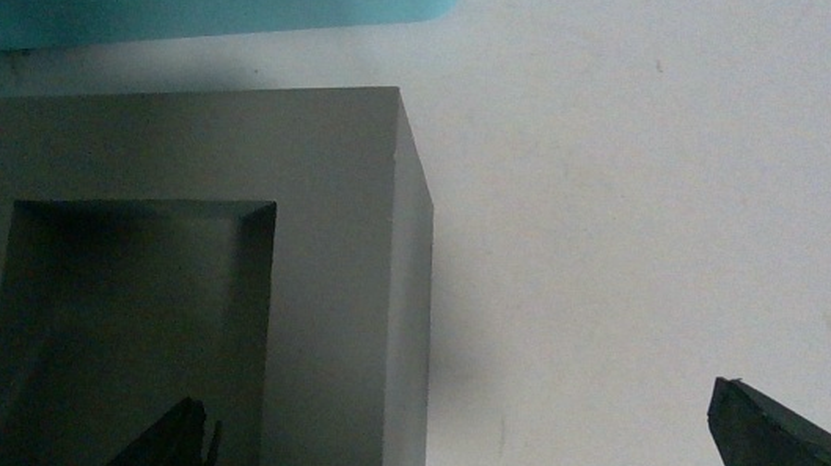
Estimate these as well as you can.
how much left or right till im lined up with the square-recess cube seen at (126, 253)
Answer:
Left: 5.8 cm.
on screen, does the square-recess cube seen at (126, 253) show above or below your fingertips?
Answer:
Above.
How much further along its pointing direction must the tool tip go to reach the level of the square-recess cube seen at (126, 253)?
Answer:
3.2 cm.
